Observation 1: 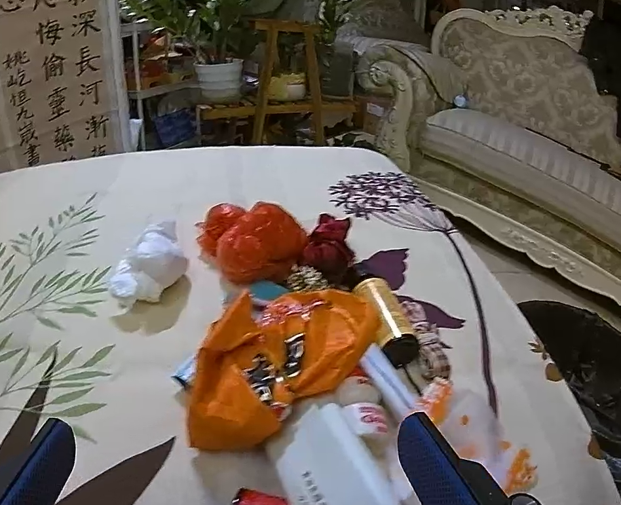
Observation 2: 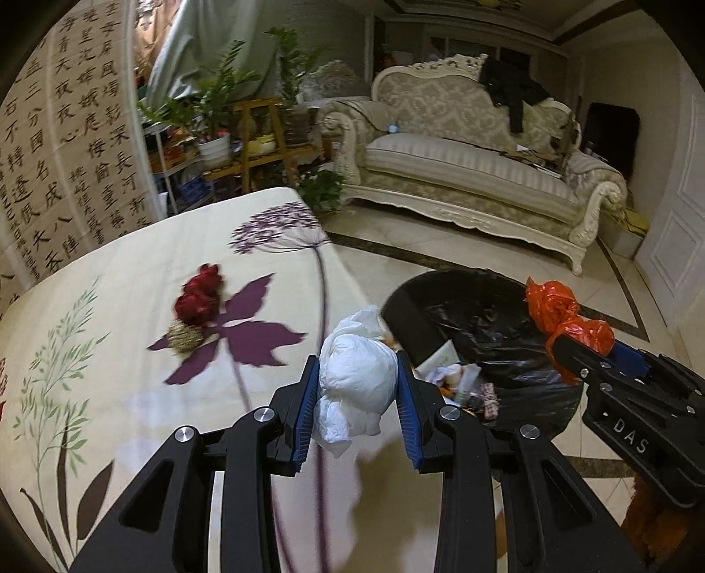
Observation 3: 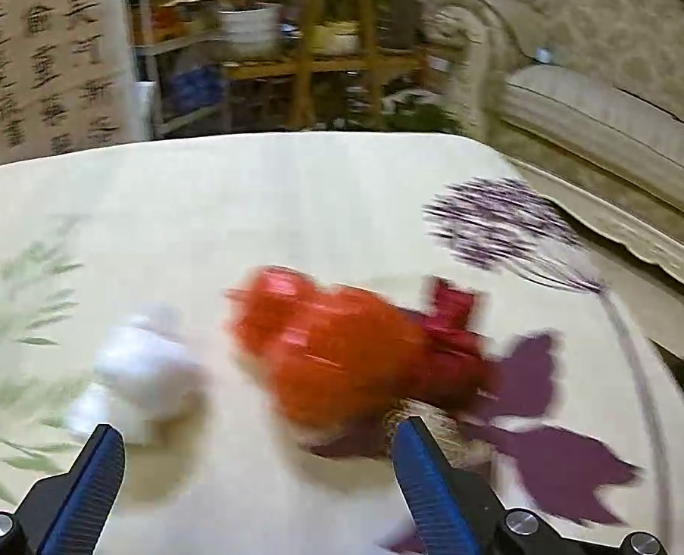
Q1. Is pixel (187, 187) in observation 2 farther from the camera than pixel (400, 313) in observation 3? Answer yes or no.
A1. yes

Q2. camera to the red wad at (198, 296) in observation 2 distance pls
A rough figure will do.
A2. roughly 0.19m

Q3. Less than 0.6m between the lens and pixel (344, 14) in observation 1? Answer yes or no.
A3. no

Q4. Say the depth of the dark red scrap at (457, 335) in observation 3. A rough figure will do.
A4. roughly 0.17m

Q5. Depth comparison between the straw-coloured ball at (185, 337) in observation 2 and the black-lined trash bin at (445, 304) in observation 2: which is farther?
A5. the black-lined trash bin

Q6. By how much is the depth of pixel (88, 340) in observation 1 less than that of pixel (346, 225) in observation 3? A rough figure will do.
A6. 0.08m

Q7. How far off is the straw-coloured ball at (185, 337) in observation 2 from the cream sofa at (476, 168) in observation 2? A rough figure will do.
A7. roughly 1.45m

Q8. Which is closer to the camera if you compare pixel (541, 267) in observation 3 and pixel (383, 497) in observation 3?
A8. pixel (383, 497) in observation 3

